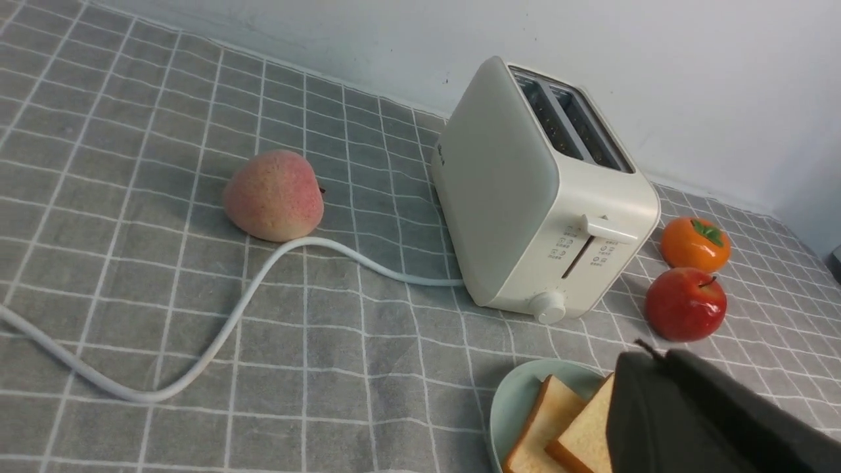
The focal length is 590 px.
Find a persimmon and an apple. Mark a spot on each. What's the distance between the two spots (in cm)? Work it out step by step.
Persimmon: at (693, 242), depth ≈ 72.3 cm
Apple: at (684, 296), depth ≈ 60.2 cm
Offset in the image plane ≈ 8.4 cm
Depth offset = 72.3 - 60.2 = 12.1 cm
Distance = √(offset in the image plane² + depth offset²) = √(8.4² + 12.1²) = 14.7 cm
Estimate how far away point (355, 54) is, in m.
0.759
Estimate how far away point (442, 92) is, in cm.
81.7
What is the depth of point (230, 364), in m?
0.415
